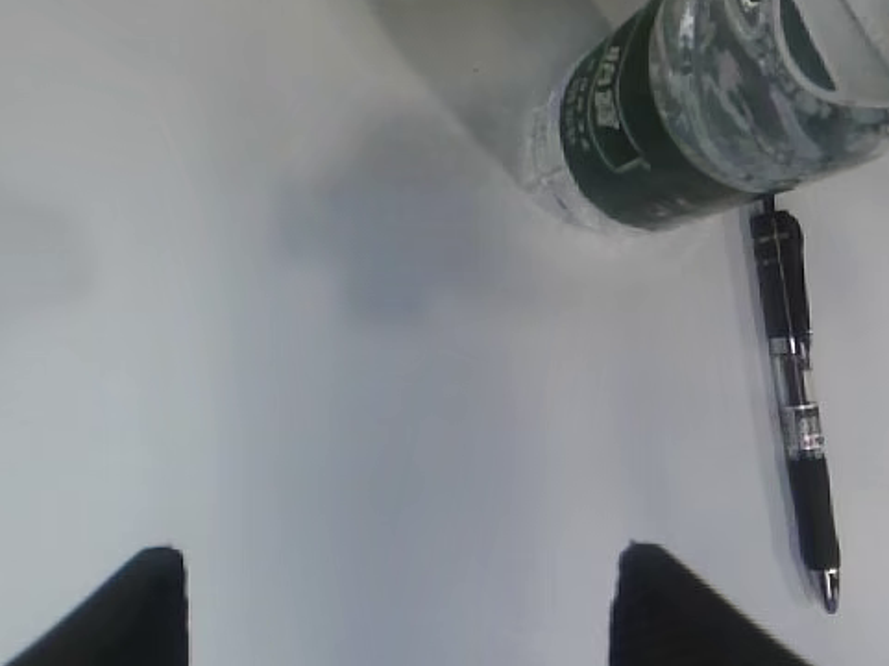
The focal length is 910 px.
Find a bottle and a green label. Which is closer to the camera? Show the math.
Bottle: at (773, 73), depth ~ 18.5 cm
Green label: at (629, 165), depth ~ 24.2 cm
Comparison: 18.5 < 24.2
Closer: bottle
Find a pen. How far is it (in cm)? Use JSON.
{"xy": [777, 234], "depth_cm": 30.7}
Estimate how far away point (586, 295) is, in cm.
29.9
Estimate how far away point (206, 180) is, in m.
0.272
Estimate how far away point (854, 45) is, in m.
0.171
